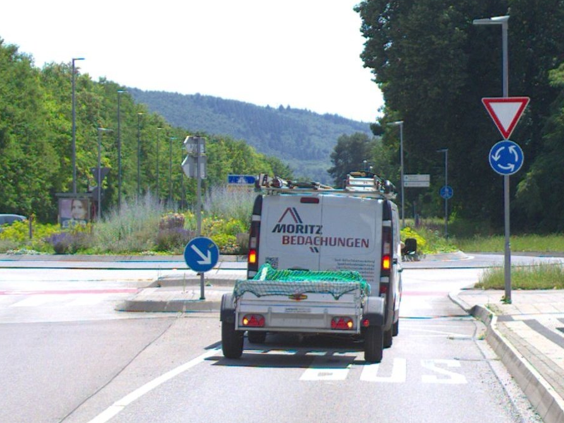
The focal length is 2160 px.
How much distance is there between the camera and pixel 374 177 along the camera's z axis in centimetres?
2658

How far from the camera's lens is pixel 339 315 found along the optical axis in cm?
2307

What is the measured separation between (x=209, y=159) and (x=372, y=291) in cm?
2364

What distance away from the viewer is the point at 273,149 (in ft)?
262

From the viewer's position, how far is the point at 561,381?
65.2 ft

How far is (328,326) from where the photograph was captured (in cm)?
2326

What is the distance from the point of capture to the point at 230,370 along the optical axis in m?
23.2

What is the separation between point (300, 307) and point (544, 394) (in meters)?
4.17

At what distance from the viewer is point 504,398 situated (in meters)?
20.3

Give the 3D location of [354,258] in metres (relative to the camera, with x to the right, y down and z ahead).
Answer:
(0.89, 0.57, 26.50)

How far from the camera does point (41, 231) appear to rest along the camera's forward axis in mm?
64670

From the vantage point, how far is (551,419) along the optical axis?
18.1 metres

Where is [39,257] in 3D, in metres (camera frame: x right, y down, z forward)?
(-6.62, 1.26, 59.34)

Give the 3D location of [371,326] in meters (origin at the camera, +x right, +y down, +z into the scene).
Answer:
(0.95, 1.23, 23.13)
